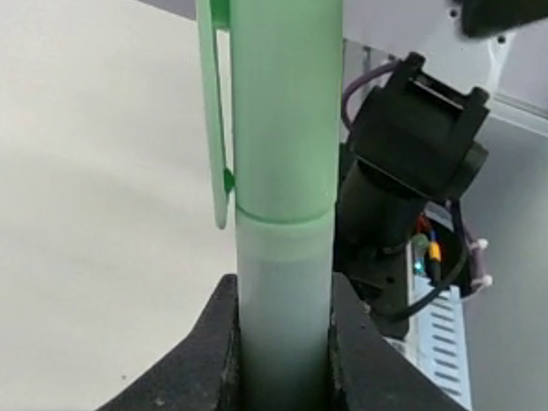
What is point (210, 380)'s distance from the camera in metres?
0.09

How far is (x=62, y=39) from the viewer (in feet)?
2.09

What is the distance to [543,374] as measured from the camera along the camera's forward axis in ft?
1.73

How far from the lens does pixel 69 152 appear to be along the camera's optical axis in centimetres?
53.8

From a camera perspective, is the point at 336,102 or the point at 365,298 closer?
the point at 336,102

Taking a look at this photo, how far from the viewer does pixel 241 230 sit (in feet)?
0.34

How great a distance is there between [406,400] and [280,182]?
32 mm

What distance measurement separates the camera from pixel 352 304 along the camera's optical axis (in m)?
0.12

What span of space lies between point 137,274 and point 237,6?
405mm

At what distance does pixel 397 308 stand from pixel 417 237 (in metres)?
0.10

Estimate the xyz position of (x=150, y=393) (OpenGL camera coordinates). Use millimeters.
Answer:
(-15, -23, -89)

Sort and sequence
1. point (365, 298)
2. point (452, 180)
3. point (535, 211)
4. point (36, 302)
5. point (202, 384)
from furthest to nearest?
1. point (535, 211)
2. point (365, 298)
3. point (452, 180)
4. point (36, 302)
5. point (202, 384)

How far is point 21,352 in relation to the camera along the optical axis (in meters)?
0.41

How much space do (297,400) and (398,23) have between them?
2.407 ft

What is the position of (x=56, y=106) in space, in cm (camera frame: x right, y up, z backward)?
(-17.0, 7.7, -57.0)

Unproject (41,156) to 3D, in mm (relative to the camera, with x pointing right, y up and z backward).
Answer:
(-167, 35, -526)

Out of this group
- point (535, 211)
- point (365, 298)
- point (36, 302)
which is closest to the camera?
point (36, 302)

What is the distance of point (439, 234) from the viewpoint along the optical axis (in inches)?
23.82

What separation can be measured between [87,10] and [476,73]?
38.4 centimetres

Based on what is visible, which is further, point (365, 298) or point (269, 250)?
point (365, 298)

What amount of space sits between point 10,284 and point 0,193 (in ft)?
0.25

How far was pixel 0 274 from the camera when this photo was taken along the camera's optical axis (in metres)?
0.44

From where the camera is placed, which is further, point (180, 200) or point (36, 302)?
point (180, 200)
